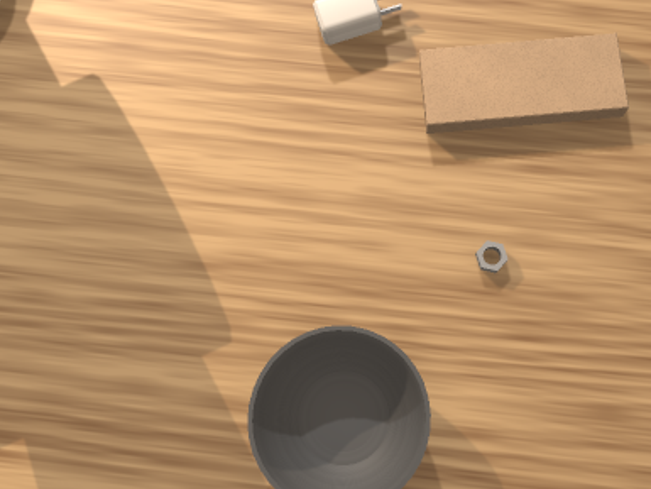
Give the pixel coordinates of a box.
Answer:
[523, 83]

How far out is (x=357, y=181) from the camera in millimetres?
620

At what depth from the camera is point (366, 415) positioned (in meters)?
0.584

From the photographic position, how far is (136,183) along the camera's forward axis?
0.635 meters

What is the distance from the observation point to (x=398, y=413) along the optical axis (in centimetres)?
57.6

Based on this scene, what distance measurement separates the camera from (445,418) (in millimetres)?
582

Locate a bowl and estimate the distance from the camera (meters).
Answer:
(339,420), 0.585 meters

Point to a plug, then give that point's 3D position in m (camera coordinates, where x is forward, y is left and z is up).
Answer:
[350, 14], at (0.615, -0.019, 0.166)

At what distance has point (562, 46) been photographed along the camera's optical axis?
603 millimetres
